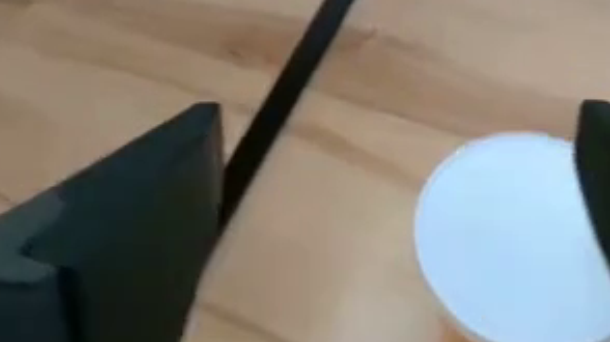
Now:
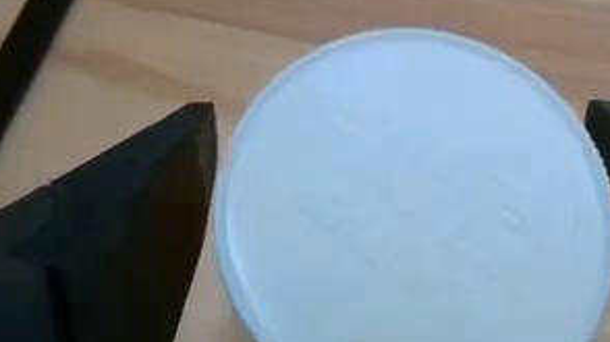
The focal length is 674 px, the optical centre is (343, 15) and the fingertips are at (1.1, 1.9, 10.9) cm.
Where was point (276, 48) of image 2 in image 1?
[447, 141]
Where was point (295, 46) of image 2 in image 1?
[458, 140]
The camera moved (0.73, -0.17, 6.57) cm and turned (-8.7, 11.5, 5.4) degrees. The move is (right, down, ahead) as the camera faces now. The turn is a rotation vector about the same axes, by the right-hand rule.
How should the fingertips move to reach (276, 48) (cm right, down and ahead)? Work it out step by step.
In image 1: (447, 141)
Lens distortion: small
Without the rotation = (447, 141) rotated by (8.7, -11.5, -5.4) degrees = (317, 32)
Disparity in x = 317 - 276 = 41 px
Pixels from centre = 317 - 343 = -26 px
Depth = (focal length * move right - pixels from centre * move ahead) / disparity = (674 * 0.73 - (-26) * 6.57) / 41 = (492.02 - (-170.82)) / 41 = 662.84 / 41 = 16.2 cm
Right of the camera = (x - centre x) * depth / focal length = (276 - 343) * 16.2 / 674 = -1.6 cm
Down from the camera = (y - centre y) * depth / focal length = (48 - 15) * 16.2 / 674 = 0.8 cm
Offset = (right, down, depth) - fingertips = (-1.6, 0.8, 16.2) - (1.1, 1.9, 10.9) = (-2.7, -1.1, 5.3) cm
Between the fingers? no
